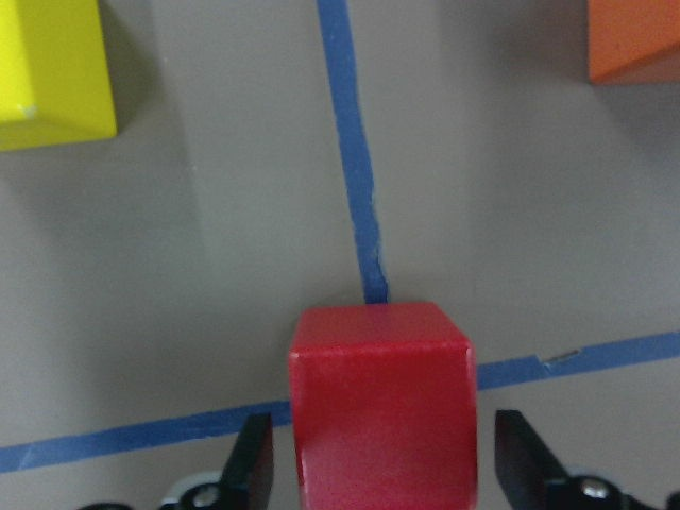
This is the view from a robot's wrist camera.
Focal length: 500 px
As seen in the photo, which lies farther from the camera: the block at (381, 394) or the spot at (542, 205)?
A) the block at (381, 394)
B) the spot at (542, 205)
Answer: B
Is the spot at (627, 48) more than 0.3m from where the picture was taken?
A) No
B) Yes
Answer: A
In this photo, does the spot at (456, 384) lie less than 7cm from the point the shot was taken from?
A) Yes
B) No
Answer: B
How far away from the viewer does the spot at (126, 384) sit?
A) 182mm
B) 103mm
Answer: A
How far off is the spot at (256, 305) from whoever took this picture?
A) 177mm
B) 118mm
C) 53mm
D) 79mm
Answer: A
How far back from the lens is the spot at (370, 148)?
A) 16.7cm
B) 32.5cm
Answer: A
